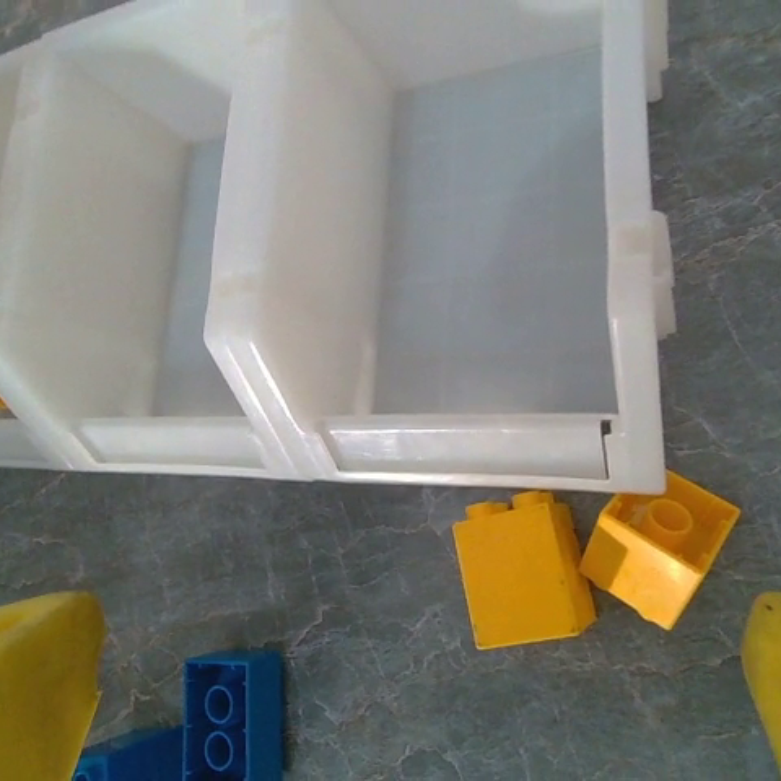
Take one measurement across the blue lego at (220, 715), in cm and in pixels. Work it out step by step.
Actual span ≈ 3.6 cm
Edges: (186, 715), (282, 715)
Span in pixels = 282 - 186 = 96 px
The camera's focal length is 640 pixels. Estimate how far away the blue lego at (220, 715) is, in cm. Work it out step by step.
Distance from the camera = focal length · actual span / span in pixels = 640 · 3.6 / 96 = 24.0 cm
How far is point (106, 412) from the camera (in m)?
0.279
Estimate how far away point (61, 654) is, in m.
0.083
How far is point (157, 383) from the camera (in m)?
0.305
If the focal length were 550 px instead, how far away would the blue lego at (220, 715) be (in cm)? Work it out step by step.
Distance from the camera = focal length · actual span / span in pixels = 550 · 3.6 / 96 = 20.6 cm
